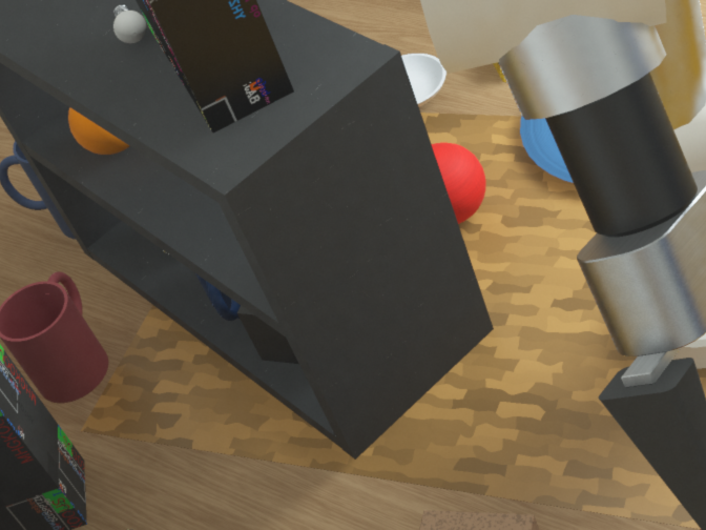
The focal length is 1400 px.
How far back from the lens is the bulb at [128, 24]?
1097 mm
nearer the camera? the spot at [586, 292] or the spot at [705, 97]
the spot at [705, 97]
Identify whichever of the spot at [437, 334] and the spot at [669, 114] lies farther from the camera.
the spot at [437, 334]
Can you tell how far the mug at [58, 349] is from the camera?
1269 mm
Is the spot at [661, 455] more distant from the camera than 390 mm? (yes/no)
yes
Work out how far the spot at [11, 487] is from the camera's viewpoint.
1157 mm
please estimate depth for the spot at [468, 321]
1194 mm
